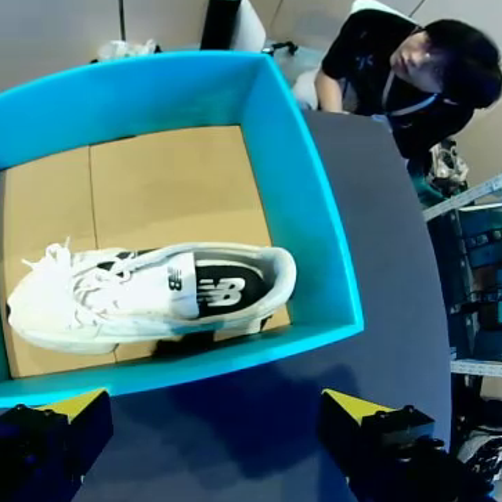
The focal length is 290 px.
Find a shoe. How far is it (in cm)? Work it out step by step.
Pixel: (87, 302)
Edges: (150, 251), (151, 341)
Span in the image = sqrt((151 - 150)**2 + (341 - 251)**2) = 90 px
Real span ~ 7.8 cm
Depth = focal length * real span / span in the image = 290 * 7.8 / 90 = 25.1 cm
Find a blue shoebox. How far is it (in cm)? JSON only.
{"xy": [93, 104], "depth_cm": 26.0}
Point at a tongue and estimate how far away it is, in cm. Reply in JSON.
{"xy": [161, 288], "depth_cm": 22.8}
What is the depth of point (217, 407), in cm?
32.5
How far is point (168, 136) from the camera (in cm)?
35.0
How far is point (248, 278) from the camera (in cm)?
29.0
